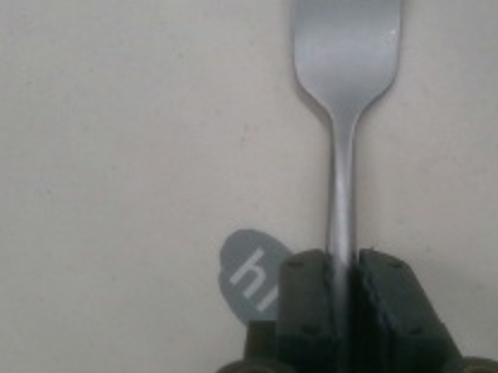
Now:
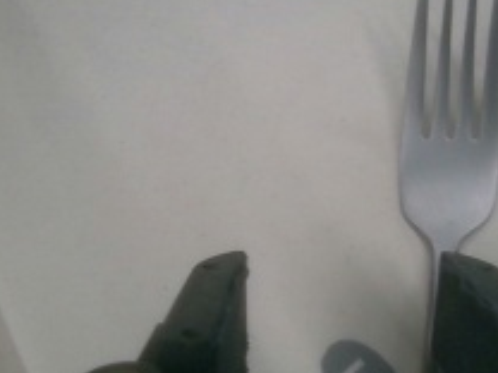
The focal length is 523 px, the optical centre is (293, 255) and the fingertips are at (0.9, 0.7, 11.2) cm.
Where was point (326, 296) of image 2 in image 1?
[221, 184]
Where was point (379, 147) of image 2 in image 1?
[268, 12]
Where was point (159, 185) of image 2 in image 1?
[34, 78]
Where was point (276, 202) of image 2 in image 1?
[163, 84]
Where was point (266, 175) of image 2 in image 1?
[151, 56]
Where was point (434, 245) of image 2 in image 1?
[333, 119]
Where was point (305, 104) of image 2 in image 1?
out of view
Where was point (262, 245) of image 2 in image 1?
[152, 133]
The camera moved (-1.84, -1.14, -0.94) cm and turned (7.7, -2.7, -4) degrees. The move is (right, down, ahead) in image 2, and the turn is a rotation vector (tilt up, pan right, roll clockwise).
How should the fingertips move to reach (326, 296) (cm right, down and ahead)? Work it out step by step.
In image 1: (221, 184)
Lens distortion: small
Without the rotation = (221, 184) rotated by (-7.7, 2.7, 4) degrees = (249, 251)
Parallax in x = 249 - 326 = -77 px
Pixels from centre = 249 - 293 = -44 px
Depth = (focal length × move right - pixels from centre × move ahead) / parallax = (523 × (-1.84) - (-44) × (-0.94)) / (-77) = (-962.32 - 41.36) / (-77) = -1003.68 / (-77) = 13.0 cm
Right of the camera = (x - centre x) × depth / focal length = (326 - 293) × 13.0 / 523 = 0.8 cm
Down from the camera = (y - centre y) × depth / focal length = (296 - 255) × 13.0 / 523 = 1.0 cm
Offset = (right, down, depth) - fingertips = (0.8, 1.0, 13.0) - (0.9, 0.7, 11.2) = (-0.1, 0.3, 1.8) cm
Between the fingers? no
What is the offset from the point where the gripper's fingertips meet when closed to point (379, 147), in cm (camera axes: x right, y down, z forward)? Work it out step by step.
In image 1: (268, 12)
Lens distortion: small
Without the rotation = (268, 12) rotated by (-7.7, 2.7, 4) degrees = (307, 93)
Parallax in x = 307 - 379 = -72 px
Pixels from centre = 307 - 293 = 14 px
Depth = (focal length × move right - pixels from centre × move ahead) / parallax = (523 × (-1.84) - 14 × (-0.94)) / (-72) = (-962.32 - (-13.16)) / (-72) = -949.16 / (-72) = 13.2 cm
Right of the camera = (x - centre x) × depth / focal length = (379 - 293) × 13.2 / 523 = 2.2 cm
Down from the camera = (y - centre y) × depth / focal length = (147 - 255) × 13.2 / 523 = -2.7 cm
Offset = (right, down, depth) - fingertips = (2.2, -2.7, 13.2) - (0.9, 0.7, 11.2) = (1.3, -3.4, 2.0) cm
Between the fingers? no
